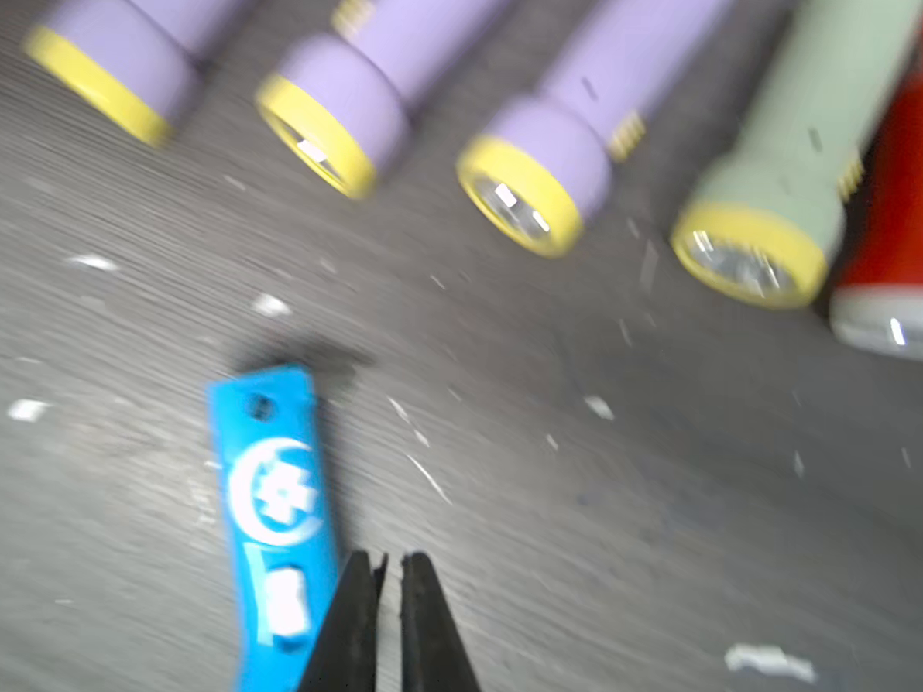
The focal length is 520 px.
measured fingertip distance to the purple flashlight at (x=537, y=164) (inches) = 4.6
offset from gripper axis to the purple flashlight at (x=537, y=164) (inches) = right by 1.7, then up by 1.8
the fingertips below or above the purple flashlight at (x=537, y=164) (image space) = below
